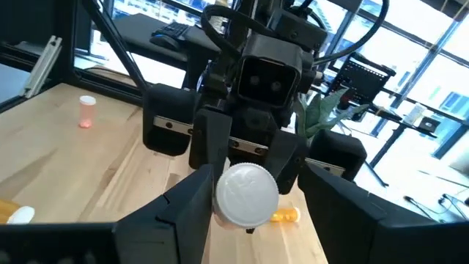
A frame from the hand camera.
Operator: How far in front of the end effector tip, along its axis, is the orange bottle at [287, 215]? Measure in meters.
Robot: 0.280m
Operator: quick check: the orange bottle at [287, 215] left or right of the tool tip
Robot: Right
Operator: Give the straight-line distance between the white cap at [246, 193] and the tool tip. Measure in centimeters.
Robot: 1.6cm
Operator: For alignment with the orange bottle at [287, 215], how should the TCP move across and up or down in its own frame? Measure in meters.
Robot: 0.083m right; 0.257m down
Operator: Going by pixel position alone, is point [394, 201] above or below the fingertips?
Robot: Below
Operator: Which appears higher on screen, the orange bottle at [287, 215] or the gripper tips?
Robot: The gripper tips
